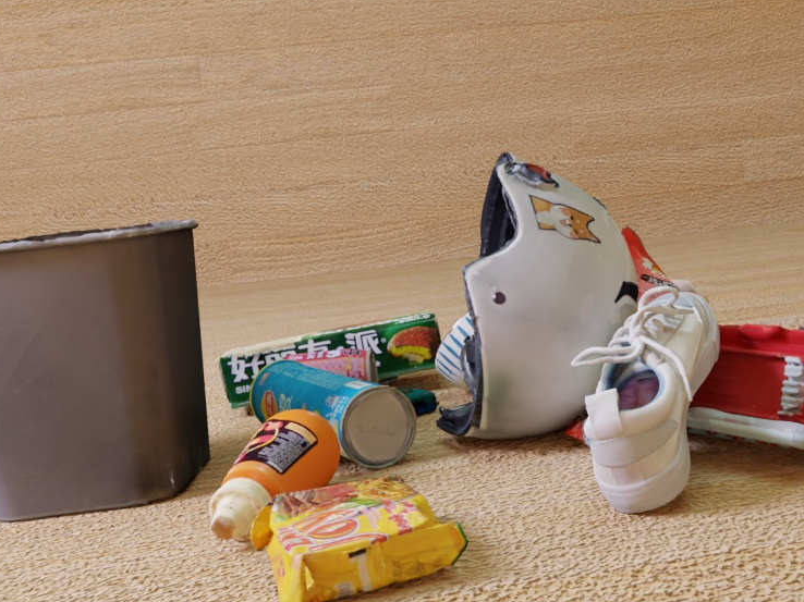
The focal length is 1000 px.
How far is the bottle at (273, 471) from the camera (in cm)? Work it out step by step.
Opposite edges: (210, 520), (334, 430)
Physical size across the line of sight: about 11.1 cm
Apparent size = sqrt((334 - 210)^2 + (520 - 430)^2) = 153 px
Distance = focal length * physical size / apparent size = 1000 * 11.1 / 153 = 72.5 cm
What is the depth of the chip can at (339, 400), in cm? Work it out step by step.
Opposite edges: (257, 375), (412, 441)
Physical size across the line of sight: about 15.1 cm
Apparent size = sqrt((412 - 257)^2 + (441 - 375)^2) = 168 px
Distance = focal length * physical size / apparent size = 1000 * 15.1 / 168 = 89.9 cm
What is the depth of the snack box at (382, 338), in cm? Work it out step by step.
Opposite edges: (223, 379), (440, 338)
Physical size across the line of sight: about 25.0 cm
Apparent size = sqrt((440 - 223)^2 + (379 - 338)^2) = 221 px
Distance = focal length * physical size / apparent size = 1000 * 25.0 / 221 = 113.1 cm
